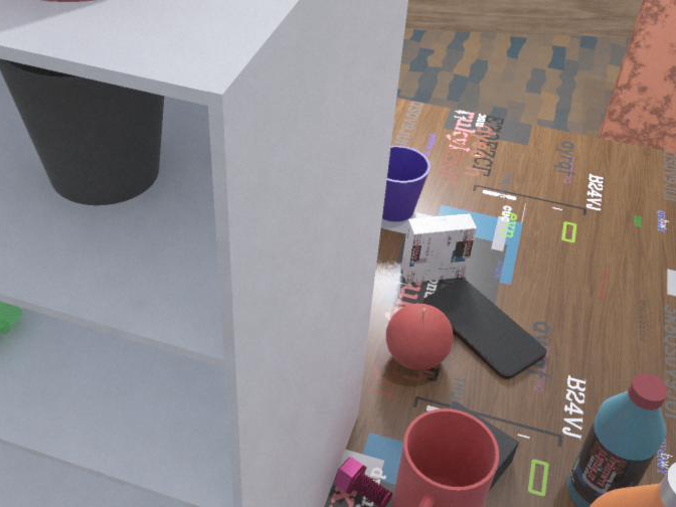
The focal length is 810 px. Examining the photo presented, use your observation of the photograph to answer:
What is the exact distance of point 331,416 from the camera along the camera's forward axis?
69.1cm

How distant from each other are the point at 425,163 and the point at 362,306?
1.412 feet

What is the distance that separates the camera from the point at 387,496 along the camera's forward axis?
0.777 m

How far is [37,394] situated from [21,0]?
28.9 centimetres

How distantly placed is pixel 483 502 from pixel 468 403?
172 mm

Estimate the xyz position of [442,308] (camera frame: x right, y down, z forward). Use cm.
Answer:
(12.6, 6.6, 98.5)

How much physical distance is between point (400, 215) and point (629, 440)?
469mm

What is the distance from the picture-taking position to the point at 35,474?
0.636 metres

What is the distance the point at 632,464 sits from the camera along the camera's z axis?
0.738 metres

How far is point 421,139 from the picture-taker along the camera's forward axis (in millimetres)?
1258

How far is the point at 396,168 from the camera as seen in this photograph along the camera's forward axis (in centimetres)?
112.4

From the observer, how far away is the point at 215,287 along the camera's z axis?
40.3 cm

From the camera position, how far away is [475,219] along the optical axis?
112.3 centimetres

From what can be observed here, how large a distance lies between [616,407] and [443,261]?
12.96 inches

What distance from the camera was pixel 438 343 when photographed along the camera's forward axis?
88.2cm

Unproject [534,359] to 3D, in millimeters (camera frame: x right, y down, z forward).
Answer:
(225, 121, 934)

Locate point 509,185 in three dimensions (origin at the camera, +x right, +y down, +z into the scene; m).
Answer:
(0.249, -0.099, 1.184)
